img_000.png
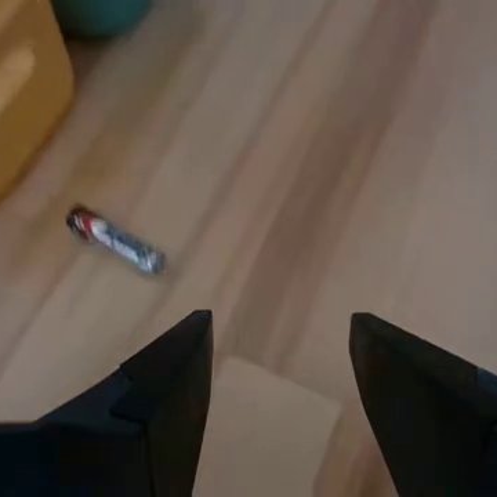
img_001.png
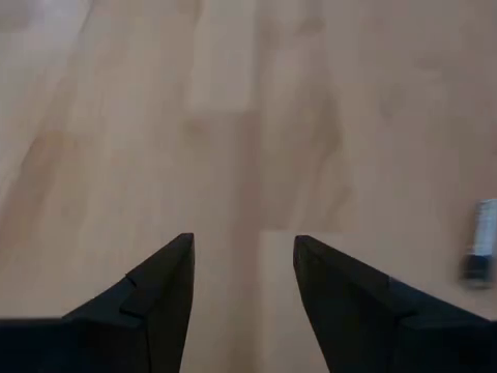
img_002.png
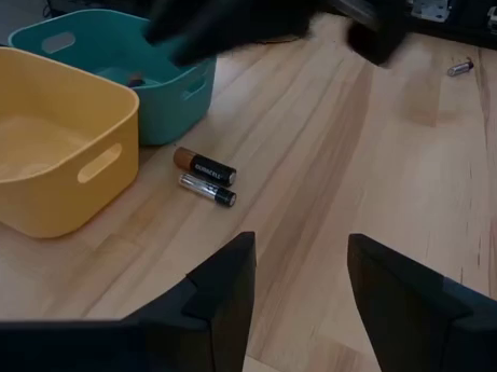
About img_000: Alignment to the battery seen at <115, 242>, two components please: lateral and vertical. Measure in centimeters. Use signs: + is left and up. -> 5.8, 0.1
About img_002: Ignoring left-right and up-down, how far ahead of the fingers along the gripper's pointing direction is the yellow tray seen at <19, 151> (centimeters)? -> 16.1
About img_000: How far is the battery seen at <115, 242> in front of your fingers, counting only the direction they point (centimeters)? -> 6.5
